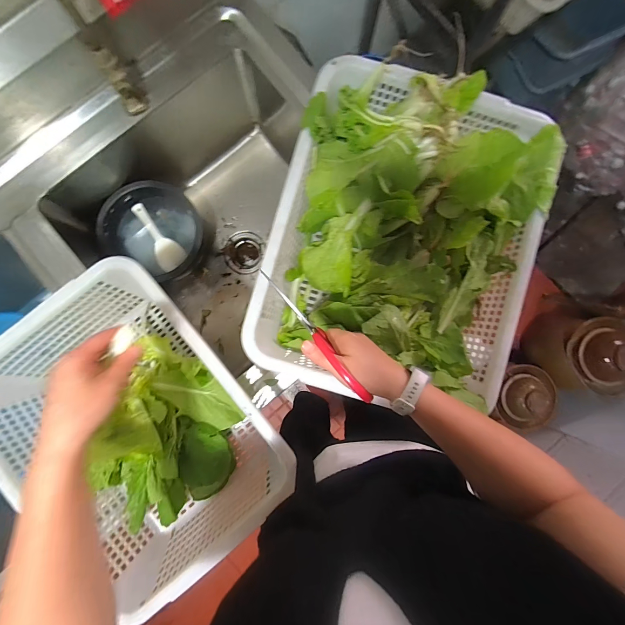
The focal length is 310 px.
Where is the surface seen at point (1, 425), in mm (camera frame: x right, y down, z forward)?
(-478, 173, 473)

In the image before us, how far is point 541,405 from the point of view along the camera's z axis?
111.4 centimetres

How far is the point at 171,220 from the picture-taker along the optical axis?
2.581 ft

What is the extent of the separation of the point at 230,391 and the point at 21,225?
0.524 m

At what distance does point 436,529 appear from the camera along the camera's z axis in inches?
9.54

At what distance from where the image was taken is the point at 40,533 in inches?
9.78

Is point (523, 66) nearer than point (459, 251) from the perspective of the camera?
No

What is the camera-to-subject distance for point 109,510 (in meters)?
0.516

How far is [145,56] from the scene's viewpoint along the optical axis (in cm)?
59.8

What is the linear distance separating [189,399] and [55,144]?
0.566 meters

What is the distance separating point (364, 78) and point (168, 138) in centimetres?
53.9

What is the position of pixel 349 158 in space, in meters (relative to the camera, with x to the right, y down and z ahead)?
(0.058, -0.239, 0.480)

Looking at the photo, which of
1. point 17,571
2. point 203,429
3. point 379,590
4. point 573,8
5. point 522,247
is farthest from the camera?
point 573,8

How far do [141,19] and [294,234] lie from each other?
518 mm

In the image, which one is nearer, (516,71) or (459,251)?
(459,251)

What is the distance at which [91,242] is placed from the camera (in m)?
0.704

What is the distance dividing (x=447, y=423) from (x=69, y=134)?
2.679 feet

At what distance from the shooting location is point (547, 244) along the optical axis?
1509 mm

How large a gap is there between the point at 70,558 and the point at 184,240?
69.7cm

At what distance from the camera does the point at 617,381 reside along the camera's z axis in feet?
3.655

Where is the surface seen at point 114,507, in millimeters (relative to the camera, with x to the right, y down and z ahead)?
(-337, 332, 524)

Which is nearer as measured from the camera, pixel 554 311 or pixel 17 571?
pixel 17 571

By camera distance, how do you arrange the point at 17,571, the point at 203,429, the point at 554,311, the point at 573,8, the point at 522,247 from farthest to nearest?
1. the point at 554,311
2. the point at 573,8
3. the point at 203,429
4. the point at 522,247
5. the point at 17,571
